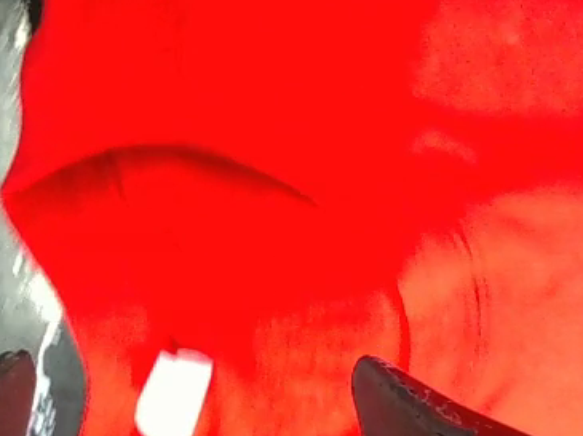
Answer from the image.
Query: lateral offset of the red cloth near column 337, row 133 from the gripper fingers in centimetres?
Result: Probably 3 centimetres right.
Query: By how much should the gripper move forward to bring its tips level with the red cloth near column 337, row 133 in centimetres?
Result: I'd say 4 centimetres.
